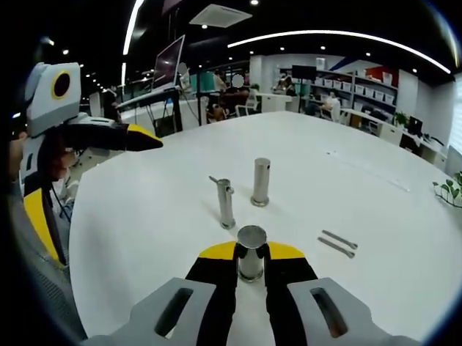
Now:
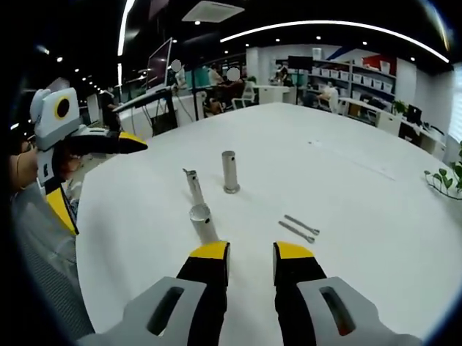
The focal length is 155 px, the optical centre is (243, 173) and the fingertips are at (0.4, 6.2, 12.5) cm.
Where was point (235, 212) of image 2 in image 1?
[268, 229]
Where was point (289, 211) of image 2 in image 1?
[323, 225]
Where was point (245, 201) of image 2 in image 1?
[274, 214]
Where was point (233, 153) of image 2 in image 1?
[268, 161]
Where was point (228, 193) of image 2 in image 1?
[256, 205]
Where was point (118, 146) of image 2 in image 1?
[125, 142]
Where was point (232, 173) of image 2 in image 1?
[264, 183]
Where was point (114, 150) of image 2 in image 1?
[119, 146]
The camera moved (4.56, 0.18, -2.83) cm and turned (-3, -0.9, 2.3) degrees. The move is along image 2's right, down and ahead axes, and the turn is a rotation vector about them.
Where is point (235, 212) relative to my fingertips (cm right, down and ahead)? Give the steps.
Same point in image 1: (268, 229)
Lens distortion: small
Corrected for the turn = (268, 229) rotated by (3, 0.9, -2.3) degrees = (272, 219)
Disparity in x = 272 - 235 = 37 px
Pixels from centre = 272 - 243 = 29 px
Depth = (focal length * move right - pixels from centre * move ahead) / disparity = (155 * 4.56 - 29 * (-2.83)) / 37 = (706.8 - (-82.07)) / 37 = 788.87 / 37 = 21.3 cm
Right of the camera = (x - centre x) * depth / focal length = (235 - 243) * 21.3 / 155 = -1.1 cm
Down from the camera = (y - centre y) * depth / focal length = (212 - 173) * 21.3 / 155 = 5.4 cm
From the fingertips = (right, down, depth) - fingertips = (-1.1, 5.4, 21.3) - (0.4, 6.2, 12.5) = (-1.5, -0.8, 8.8) cm
Between the fingers? no
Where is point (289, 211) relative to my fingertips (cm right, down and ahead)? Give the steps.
Same point in image 1: (323, 225)
Lens distortion: too large to triangulate
Depth by eye ≈ 20.5 cm
Right of the camera ≈ 6.4 cm
Down from the camera ≈ 5.3 cm
From the fingertips = (right, down, depth) - fingertips = (6.4, 5.3, 20.5) - (0.4, 6.2, 12.5) = (6.0, -0.9, 8.0) cm
Between the fingers? no
